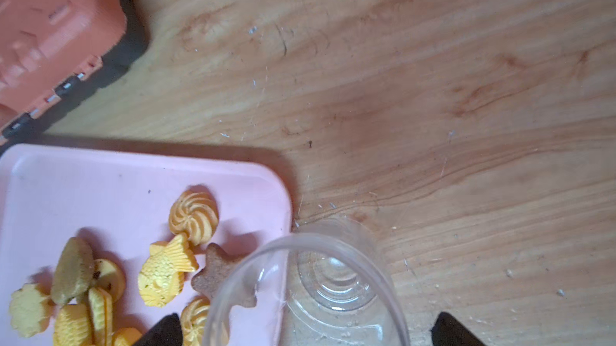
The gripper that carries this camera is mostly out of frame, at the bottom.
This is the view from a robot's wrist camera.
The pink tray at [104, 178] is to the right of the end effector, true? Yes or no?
No.

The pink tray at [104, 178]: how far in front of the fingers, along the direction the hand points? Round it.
~15 centimetres.

